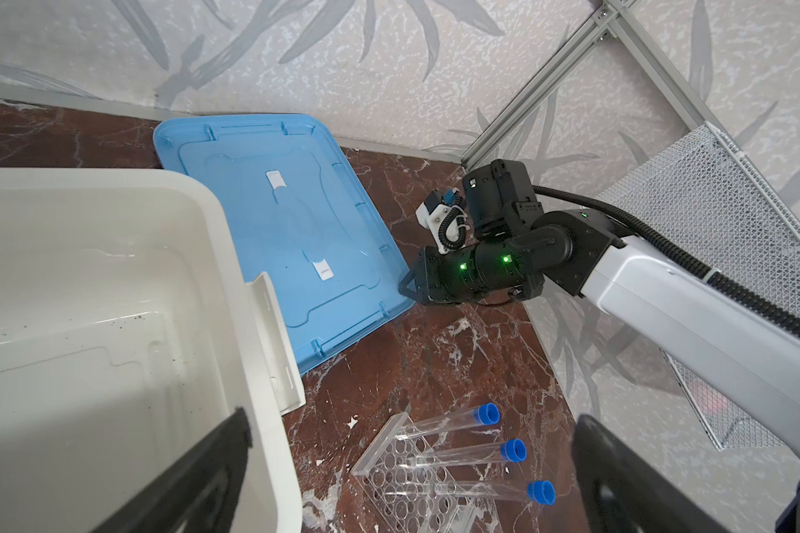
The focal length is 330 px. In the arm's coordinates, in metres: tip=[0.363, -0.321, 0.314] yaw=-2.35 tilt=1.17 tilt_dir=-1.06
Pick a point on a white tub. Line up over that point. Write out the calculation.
White tub: at (105, 342)
Spot straight below the gripper: (280, 470)
Error right in the image ≈ -0.128 m
Error up in the image ≈ 0.097 m
Image right, in the arm's axes = (cos(yaw), sin(yaw)) = (cos(-2.35), sin(-2.35)) = (-0.703, -0.711)
Image up, in the arm's axes = (-sin(yaw), cos(yaw)) = (0.711, -0.703)
Move = error right × image right + error up × image up = -0.128 × (-0.703, -0.711) + 0.097 × (0.711, -0.703) = (0.159, 0.023) m
New position = tip + move = (0.363, -0.321) + (0.159, 0.023) = (0.522, -0.298) m
Distance to move = √(0.159² + 0.023²) = 0.161 m
Already lined up (within 0.02 m)? 0.161 ≥ 0.02, so no
